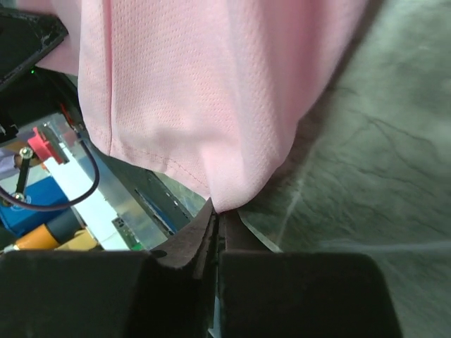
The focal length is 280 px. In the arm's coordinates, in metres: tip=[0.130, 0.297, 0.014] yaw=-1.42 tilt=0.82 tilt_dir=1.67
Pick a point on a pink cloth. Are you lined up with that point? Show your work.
Pink cloth: at (196, 89)
Spot straight below the gripper: (224, 199)
Offset right in the picture ~ -0.008 m
Offset up in the picture ~ 0.065 m
Picture right, in the arm's axes = (cos(yaw), sin(yaw)) = (cos(-1.42), sin(-1.42)) = (0.150, -0.989)
Picture up, in the arm's axes = (-sin(yaw), cos(yaw)) = (0.989, 0.150)
Move = offset right * picture right + offset up * picture up = -0.008 * (0.150, -0.989) + 0.065 * (0.989, 0.150) = (0.063, 0.018) m
New position = tip + move = (0.130, 0.297) + (0.063, 0.018) = (0.193, 0.315) m
Distance to move = sqrt(0.063**2 + 0.018**2) = 0.066 m
Lined up (within 0.02 m)? 0.066 >= 0.02, so no
